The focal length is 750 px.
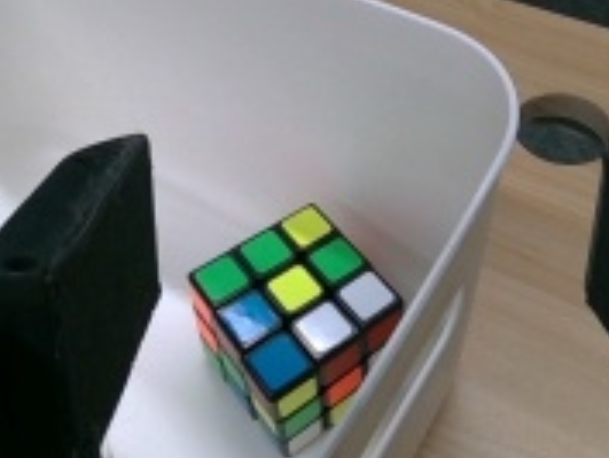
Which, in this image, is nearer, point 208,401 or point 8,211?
point 208,401

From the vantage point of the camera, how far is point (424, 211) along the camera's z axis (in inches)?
10.40

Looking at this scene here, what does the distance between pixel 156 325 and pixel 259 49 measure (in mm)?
129

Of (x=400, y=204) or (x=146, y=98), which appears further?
(x=146, y=98)

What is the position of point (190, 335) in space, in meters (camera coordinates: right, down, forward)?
(-0.047, 0.044, 0.318)

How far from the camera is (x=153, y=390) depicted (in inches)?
12.04

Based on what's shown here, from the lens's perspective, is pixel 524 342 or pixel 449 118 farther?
pixel 524 342

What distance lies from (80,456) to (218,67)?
22.3 centimetres

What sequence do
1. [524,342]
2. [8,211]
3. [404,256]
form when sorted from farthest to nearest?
1. [8,211]
2. [524,342]
3. [404,256]

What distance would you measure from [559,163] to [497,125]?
0.178 m

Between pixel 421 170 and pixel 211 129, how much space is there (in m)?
0.104

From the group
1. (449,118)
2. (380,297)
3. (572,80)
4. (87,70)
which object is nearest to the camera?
(449,118)

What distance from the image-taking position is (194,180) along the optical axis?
1.166ft

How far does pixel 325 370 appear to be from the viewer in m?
0.249

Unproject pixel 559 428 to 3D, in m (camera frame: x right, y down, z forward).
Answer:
(0.097, 0.075, 0.289)

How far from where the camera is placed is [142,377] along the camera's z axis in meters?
0.309

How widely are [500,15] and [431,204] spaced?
0.221m

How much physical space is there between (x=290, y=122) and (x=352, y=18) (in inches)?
2.53

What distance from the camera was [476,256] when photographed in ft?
0.656

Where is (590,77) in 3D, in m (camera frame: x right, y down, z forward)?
(0.154, -0.082, 0.396)

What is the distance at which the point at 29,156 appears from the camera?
376 mm

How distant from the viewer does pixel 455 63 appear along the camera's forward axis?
0.690ft

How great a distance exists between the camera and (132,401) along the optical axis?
0.998ft
